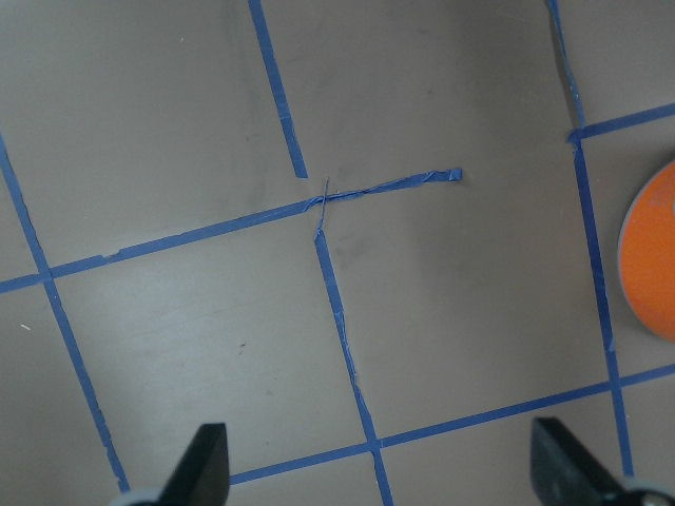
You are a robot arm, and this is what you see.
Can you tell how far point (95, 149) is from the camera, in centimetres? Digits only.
42.0
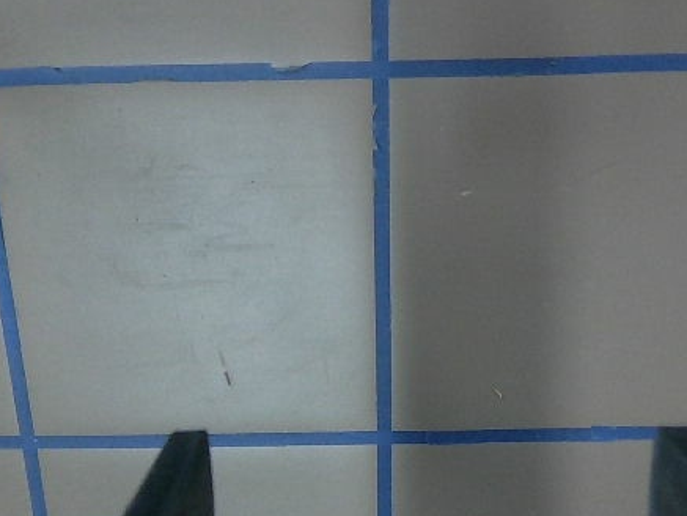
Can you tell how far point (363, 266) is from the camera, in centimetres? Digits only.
45.9
